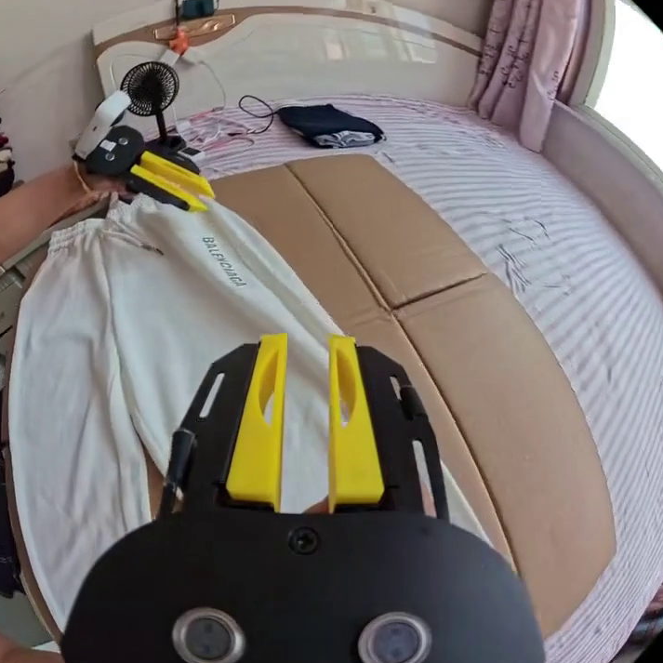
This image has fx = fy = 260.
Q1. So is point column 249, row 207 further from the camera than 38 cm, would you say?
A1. Yes.

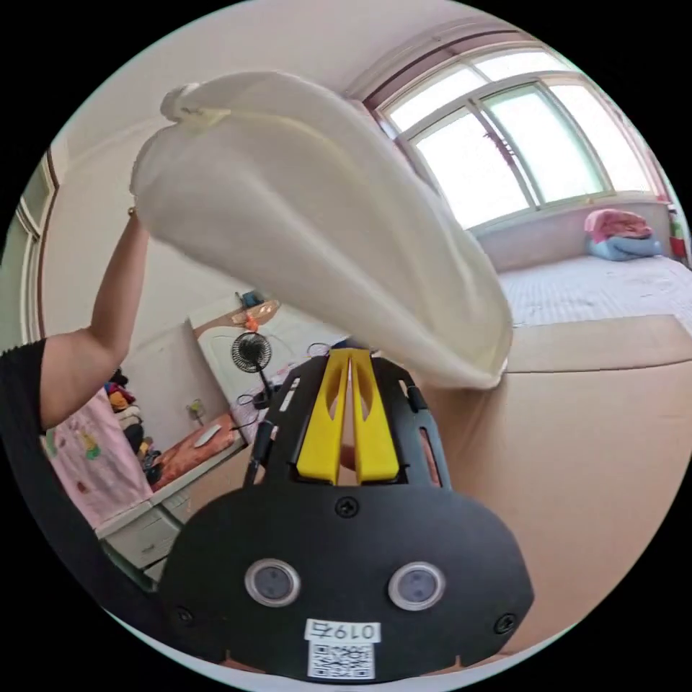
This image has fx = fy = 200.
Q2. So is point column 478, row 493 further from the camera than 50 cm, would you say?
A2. No.

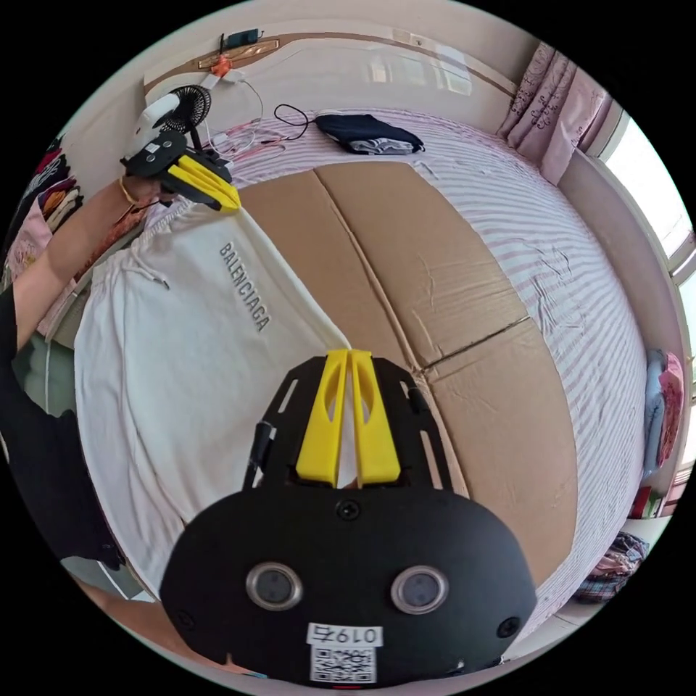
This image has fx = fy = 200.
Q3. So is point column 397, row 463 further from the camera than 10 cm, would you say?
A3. No.

